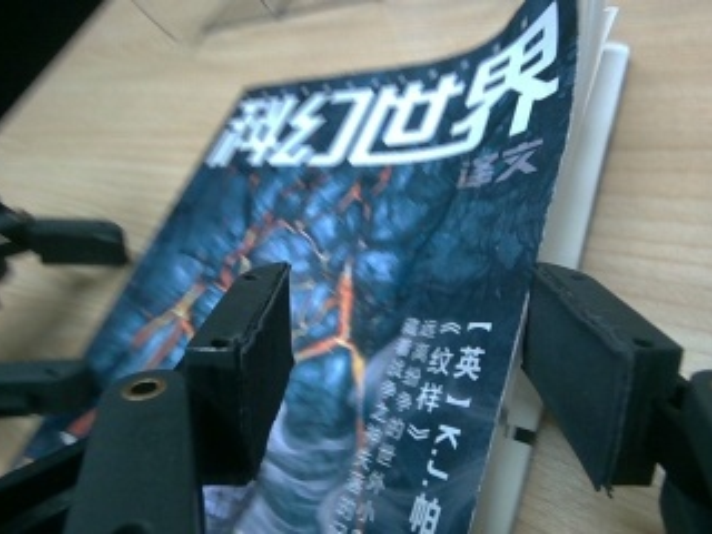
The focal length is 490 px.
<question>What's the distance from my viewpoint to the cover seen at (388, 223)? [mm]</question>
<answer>Approx. 157 mm</answer>
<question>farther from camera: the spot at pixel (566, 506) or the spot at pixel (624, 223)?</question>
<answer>The spot at pixel (624, 223)</answer>
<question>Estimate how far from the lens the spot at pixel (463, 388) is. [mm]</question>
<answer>Approx. 112 mm</answer>
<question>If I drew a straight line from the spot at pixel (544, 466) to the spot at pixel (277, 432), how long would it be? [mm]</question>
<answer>Approx. 70 mm</answer>
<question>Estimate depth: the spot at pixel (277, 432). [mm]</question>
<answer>Approx. 136 mm</answer>
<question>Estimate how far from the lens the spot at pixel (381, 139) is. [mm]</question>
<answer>Approx. 181 mm</answer>
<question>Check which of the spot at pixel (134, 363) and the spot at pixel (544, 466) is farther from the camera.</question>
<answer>The spot at pixel (134, 363)</answer>
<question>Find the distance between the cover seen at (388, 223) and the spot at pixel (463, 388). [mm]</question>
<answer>Approx. 64 mm</answer>
